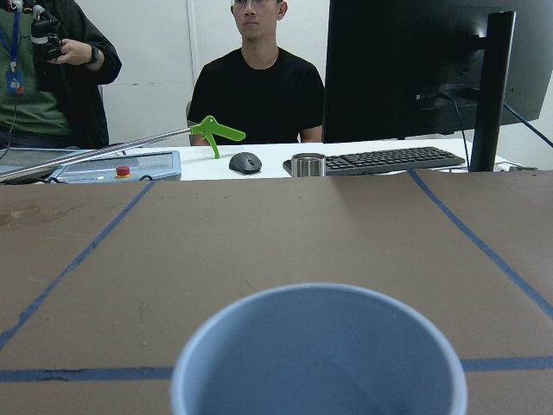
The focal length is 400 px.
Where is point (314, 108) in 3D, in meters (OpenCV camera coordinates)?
(0.138, -0.361, 1.476)

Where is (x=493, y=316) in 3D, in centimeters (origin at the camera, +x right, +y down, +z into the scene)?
(15.9, 8.1, 29.4)

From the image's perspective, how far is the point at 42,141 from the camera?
153.6 centimetres

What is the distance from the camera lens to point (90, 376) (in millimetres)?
249

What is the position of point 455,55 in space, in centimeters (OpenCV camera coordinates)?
(31.2, -26.3, 69.8)

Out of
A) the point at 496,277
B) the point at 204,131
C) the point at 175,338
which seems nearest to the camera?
the point at 175,338

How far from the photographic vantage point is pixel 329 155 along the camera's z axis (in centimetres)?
113.7

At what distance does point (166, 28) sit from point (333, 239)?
7.476 ft

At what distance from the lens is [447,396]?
0.133m

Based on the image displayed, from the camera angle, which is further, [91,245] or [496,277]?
[91,245]

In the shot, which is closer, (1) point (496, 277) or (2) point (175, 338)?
(2) point (175, 338)

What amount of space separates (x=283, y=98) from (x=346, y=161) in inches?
20.88

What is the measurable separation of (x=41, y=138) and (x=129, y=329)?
1517mm

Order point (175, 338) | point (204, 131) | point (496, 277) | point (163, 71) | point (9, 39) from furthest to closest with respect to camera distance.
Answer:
point (163, 71) > point (9, 39) > point (204, 131) > point (496, 277) > point (175, 338)

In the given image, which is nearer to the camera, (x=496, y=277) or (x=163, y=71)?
(x=496, y=277)

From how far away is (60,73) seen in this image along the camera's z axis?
1.520 metres

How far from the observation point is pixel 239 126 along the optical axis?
1.476m

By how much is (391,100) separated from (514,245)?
372mm

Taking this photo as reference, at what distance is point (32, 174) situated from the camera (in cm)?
95.7

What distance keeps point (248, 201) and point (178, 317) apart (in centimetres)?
25.1

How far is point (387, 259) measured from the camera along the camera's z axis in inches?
14.85

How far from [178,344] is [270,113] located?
126.1cm

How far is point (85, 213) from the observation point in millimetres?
508
